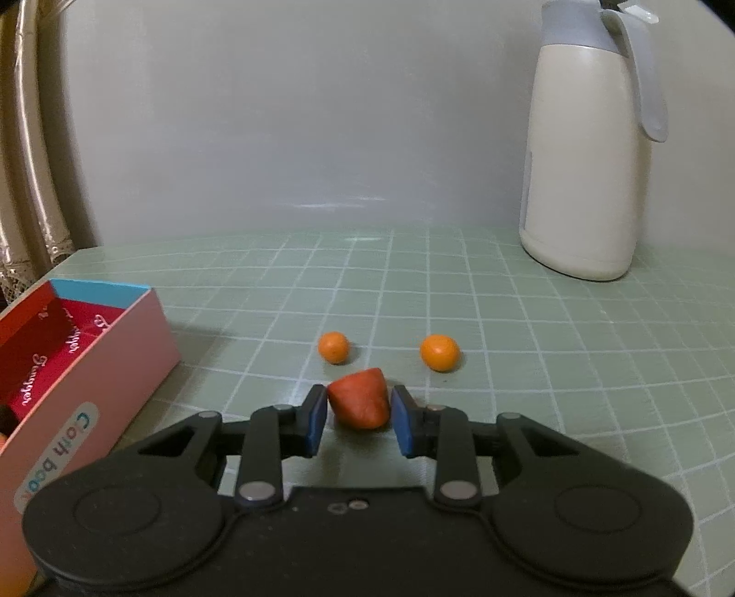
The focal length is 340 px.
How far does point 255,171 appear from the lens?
0.402 meters

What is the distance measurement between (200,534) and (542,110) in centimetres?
32.9

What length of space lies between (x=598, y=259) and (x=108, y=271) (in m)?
0.550

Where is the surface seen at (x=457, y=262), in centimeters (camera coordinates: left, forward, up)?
(-8.8, 30.0, 4.6)

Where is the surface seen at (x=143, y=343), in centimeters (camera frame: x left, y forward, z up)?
(13.1, 17.5, -1.9)

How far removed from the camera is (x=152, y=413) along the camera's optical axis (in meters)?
0.171

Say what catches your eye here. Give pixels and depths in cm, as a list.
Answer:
- tall cream thermos jug (593, 152): 20.1 cm
- open box (106, 363): 14.4 cm

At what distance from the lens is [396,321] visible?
0.234 meters

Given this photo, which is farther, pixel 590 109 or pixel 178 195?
pixel 178 195

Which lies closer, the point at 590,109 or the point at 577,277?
the point at 590,109

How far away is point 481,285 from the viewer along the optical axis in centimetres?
26.6

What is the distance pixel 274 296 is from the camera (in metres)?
0.272

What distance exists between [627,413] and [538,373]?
0.207ft

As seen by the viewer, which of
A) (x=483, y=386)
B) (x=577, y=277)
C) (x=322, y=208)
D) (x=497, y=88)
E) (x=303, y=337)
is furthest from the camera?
(x=322, y=208)

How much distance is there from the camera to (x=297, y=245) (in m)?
0.350

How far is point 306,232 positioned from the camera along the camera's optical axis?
38.2 centimetres

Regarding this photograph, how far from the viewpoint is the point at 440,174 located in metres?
0.365

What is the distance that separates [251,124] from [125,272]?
24.2 cm
